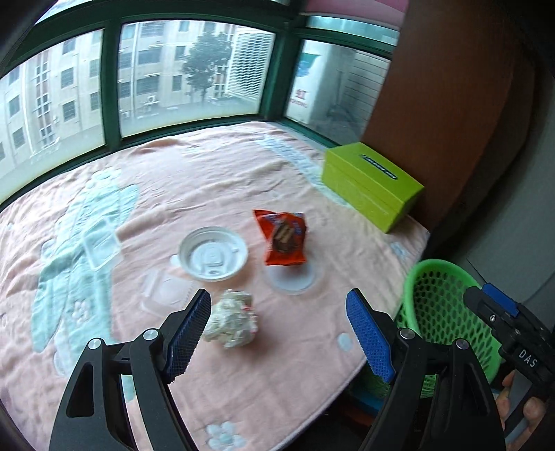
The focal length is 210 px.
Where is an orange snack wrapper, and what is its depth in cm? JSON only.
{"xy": [284, 230], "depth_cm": 29.4}
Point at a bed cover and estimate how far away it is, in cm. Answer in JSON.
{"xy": [249, 398], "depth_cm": 17.5}
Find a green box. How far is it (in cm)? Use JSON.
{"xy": [378, 188], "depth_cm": 37.9}
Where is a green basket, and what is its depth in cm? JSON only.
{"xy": [434, 311], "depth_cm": 37.5}
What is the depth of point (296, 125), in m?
0.786
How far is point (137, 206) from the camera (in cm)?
33.2
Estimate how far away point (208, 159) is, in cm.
48.3
